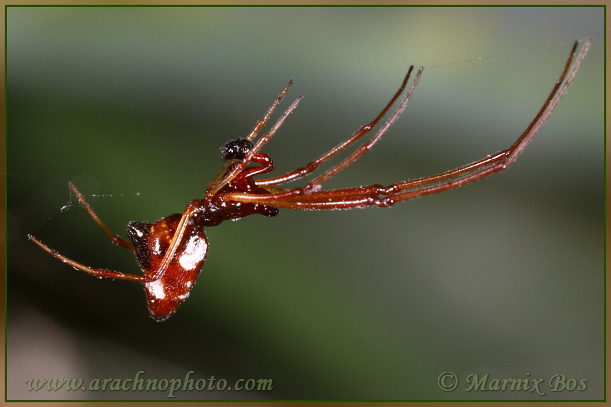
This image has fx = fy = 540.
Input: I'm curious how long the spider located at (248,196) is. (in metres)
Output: The longest visible dimension of the spider located at (248,196) is 0.012 meters.
